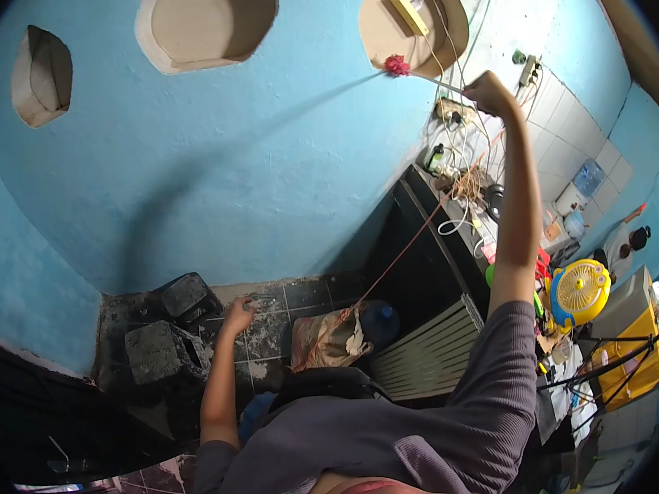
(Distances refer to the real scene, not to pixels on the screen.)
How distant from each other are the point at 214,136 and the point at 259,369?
48.80 inches

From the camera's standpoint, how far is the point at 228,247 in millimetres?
1253

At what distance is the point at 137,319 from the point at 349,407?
1629mm

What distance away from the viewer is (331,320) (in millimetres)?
1265

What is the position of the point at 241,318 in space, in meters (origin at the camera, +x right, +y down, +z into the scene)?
(-0.196, 0.163, 0.535)

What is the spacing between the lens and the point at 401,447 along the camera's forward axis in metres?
0.169

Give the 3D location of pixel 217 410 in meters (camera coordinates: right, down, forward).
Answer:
(-0.206, 0.309, 0.368)

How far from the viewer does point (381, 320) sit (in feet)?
3.988

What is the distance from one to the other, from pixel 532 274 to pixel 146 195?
119.4cm

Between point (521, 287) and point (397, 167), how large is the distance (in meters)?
0.897

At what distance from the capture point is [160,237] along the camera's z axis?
3.435ft

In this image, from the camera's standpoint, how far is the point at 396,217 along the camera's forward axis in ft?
4.034

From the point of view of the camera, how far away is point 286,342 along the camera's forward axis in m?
1.450

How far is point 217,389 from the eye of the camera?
40.4 cm

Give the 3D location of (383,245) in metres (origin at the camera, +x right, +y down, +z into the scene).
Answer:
(0.305, -0.010, 1.430)

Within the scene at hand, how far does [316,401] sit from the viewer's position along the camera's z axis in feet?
1.214

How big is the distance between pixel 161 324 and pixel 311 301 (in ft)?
3.137

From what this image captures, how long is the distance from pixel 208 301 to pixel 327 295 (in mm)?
775
